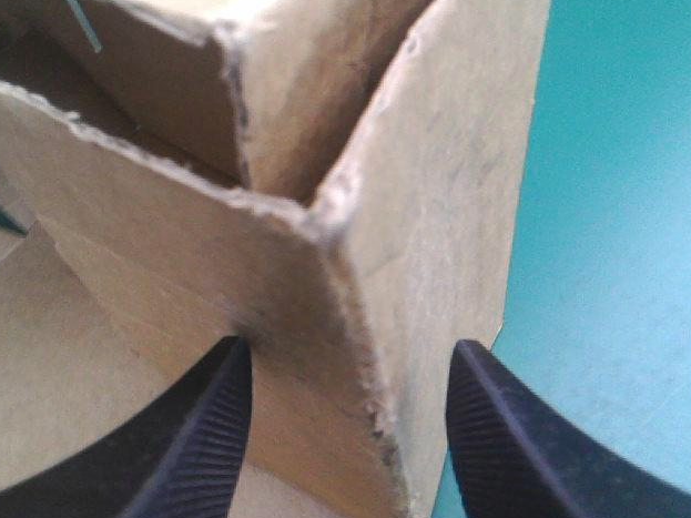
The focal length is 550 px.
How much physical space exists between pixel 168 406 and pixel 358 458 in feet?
0.24

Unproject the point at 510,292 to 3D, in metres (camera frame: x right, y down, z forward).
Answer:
(0.076, 0.015, 0.253)

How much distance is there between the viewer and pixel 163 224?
99 mm

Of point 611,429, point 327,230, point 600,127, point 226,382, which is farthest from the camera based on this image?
point 600,127

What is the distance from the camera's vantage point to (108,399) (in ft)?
0.84

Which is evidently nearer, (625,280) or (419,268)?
(419,268)

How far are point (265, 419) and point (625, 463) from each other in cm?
11.3

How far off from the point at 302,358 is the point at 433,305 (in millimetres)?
33

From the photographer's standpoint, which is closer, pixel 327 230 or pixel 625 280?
pixel 327 230

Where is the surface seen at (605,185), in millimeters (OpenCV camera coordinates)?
(129, -37, 274)

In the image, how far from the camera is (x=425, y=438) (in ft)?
0.53

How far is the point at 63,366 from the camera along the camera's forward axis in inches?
10.58

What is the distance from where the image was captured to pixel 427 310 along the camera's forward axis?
0.401 feet

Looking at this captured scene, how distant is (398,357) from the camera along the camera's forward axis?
4.40 inches

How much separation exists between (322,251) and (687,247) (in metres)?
0.23

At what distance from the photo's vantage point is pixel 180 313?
0.14m

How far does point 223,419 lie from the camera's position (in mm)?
98

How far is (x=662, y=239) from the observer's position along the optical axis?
0.25 metres

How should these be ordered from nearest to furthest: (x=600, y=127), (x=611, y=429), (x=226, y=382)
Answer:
(x=226, y=382), (x=611, y=429), (x=600, y=127)

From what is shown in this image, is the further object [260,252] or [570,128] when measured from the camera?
[570,128]

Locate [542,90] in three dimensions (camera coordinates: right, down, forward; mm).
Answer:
(114, -98, 316)

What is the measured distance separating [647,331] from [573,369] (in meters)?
0.04

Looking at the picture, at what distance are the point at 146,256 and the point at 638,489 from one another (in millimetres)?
96
